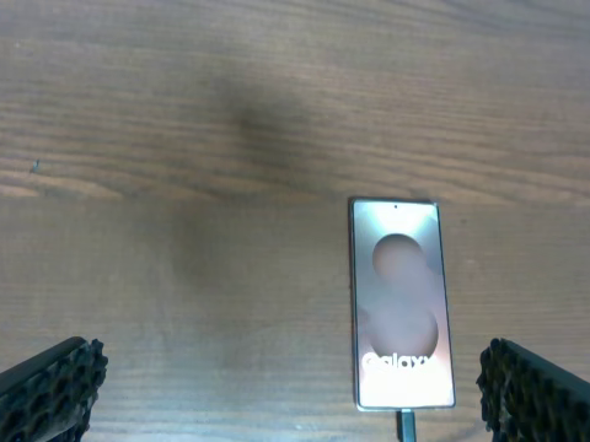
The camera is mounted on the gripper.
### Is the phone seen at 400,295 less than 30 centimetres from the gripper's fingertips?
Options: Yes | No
Yes

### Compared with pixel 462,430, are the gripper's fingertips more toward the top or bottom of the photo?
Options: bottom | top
top

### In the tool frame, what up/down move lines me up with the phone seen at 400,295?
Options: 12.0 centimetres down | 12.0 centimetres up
12.0 centimetres down

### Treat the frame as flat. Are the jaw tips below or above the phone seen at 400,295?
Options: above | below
below

